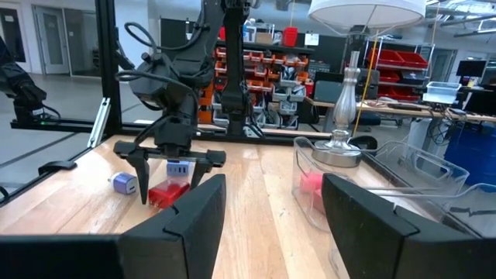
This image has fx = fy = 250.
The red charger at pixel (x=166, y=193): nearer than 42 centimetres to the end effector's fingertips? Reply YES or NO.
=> YES
